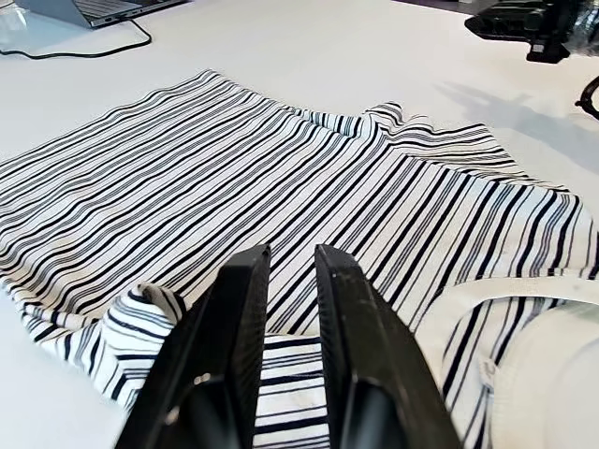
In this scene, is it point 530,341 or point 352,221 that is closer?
point 530,341

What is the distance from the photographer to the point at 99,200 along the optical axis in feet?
0.797

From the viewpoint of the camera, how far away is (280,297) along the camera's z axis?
188mm

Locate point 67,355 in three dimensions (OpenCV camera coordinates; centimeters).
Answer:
(-12.9, 6.4, 15.5)

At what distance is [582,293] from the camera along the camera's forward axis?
175 millimetres

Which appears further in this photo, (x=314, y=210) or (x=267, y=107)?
(x=267, y=107)

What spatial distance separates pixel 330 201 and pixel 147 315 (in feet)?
0.536

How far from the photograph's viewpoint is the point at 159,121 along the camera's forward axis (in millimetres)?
322

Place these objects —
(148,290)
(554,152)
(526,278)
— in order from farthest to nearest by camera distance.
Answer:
(554,152)
(526,278)
(148,290)

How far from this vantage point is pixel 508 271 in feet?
0.647

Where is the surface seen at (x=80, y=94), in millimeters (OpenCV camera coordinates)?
(-280, -184, 356)

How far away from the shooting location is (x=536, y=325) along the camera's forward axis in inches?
6.74

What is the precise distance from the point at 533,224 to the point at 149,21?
68.5cm

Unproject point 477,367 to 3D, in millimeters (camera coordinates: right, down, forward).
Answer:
(99, 72, 160)

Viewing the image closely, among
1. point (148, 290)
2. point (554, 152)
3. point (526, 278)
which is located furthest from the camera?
point (554, 152)

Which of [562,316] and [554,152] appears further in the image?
[554,152]

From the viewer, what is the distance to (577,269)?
0.193 metres

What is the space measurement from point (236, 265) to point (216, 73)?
0.416 meters

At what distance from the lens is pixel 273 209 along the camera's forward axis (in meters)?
0.241

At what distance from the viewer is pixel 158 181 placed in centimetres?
26.0

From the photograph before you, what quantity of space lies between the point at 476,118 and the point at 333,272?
1.182 ft

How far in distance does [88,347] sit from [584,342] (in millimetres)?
285

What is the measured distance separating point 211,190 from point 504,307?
239 mm
